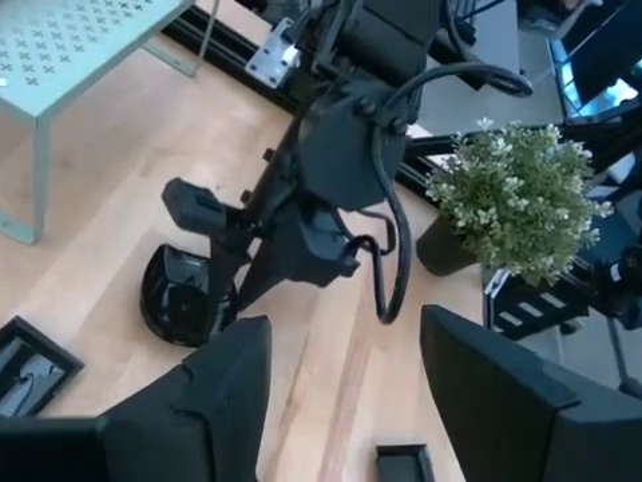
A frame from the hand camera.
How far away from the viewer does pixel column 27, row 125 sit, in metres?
About 0.250m.
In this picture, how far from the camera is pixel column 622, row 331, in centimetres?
It's roughly 253.2cm from the lens.
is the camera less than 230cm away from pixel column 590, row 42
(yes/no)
no
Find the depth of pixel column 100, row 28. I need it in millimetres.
Its depth is about 308mm.
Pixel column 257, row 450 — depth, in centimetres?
I'd estimate 8.9cm.
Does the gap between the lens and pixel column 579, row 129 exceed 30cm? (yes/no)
yes
